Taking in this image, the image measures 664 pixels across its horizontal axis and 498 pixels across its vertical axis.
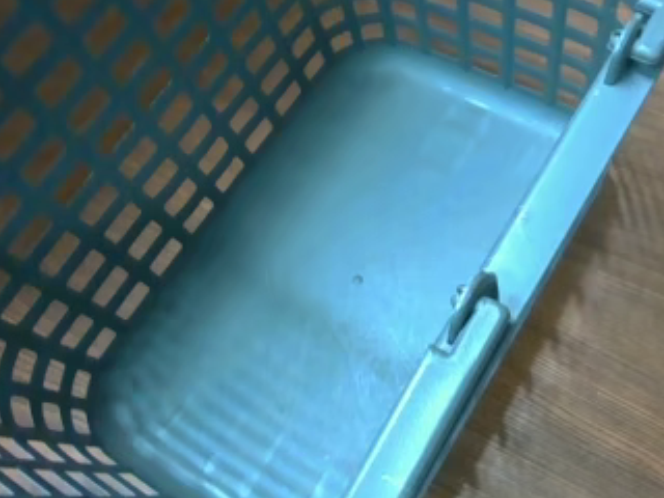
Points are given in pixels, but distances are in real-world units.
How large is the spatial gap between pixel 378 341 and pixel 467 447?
0.09m

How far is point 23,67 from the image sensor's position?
1.199ft

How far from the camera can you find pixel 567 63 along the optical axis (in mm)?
430

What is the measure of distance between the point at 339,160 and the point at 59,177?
0.19m

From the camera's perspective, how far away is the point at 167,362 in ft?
1.57

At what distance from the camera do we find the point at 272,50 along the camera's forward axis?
0.49 meters

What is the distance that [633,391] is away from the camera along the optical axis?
1.351ft

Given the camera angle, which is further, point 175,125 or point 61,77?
point 175,125

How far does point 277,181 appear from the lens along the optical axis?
51.5 centimetres

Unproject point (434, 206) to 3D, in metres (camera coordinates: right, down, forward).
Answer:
(0.074, -0.030, 0.482)

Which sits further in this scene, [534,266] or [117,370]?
[117,370]

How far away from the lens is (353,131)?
520 millimetres

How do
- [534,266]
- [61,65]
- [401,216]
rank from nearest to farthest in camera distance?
[534,266]
[61,65]
[401,216]

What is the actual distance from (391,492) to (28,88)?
11.85 inches

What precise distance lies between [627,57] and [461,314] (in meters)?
0.10

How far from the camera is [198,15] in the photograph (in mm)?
431

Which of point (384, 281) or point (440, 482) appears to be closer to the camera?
point (440, 482)

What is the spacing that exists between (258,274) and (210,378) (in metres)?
0.08

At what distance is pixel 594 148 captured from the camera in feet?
0.63

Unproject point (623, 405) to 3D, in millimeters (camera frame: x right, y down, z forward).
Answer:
(190, 102, 410)

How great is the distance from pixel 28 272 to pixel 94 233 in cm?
4.4

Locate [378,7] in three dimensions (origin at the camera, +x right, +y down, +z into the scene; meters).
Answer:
(0.036, -0.176, 0.505)

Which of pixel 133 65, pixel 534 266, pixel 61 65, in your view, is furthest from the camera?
pixel 133 65
